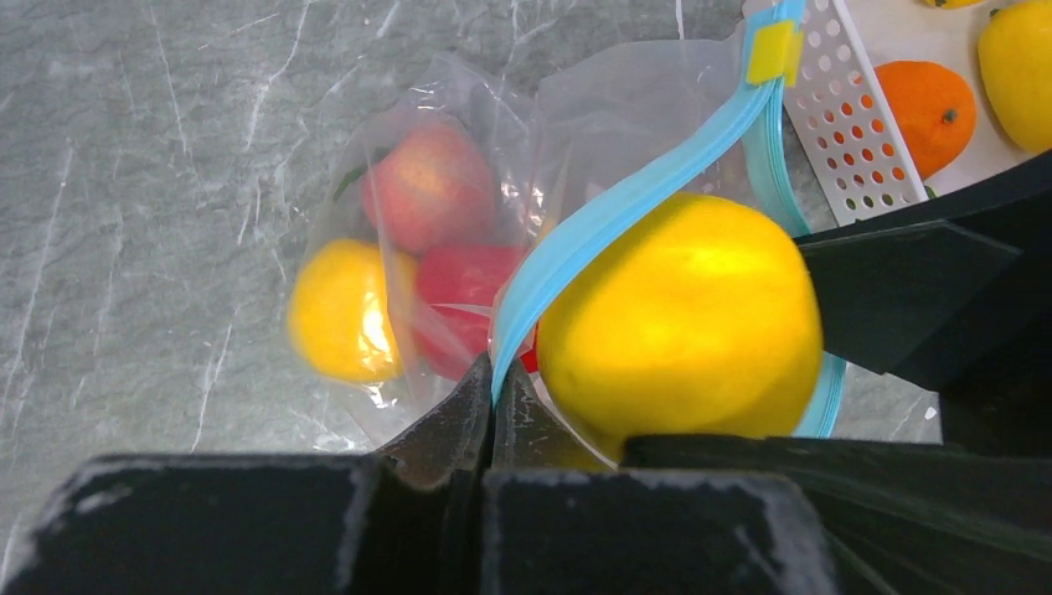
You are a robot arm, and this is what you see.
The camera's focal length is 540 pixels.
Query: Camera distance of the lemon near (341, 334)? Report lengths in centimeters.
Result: approximately 25.7 centimeters
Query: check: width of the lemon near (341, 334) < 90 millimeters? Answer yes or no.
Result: yes
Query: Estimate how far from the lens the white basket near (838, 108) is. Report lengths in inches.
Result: approximately 12.4 inches
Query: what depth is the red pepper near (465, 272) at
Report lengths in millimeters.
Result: approximately 265 millimeters
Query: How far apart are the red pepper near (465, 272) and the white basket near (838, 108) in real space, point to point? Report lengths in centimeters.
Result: approximately 24.2 centimeters
